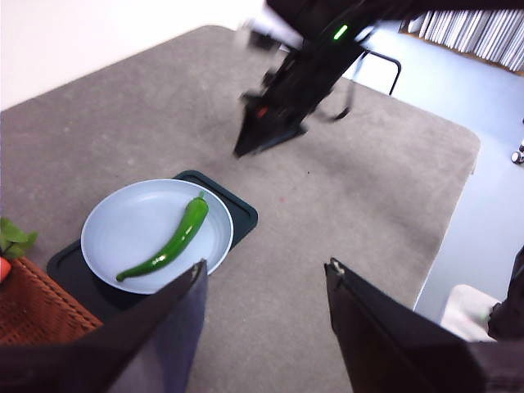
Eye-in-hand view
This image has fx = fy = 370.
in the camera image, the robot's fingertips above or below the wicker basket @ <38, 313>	above
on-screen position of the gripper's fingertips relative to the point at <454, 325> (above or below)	above
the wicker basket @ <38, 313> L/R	left
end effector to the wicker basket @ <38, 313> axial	24.3 cm
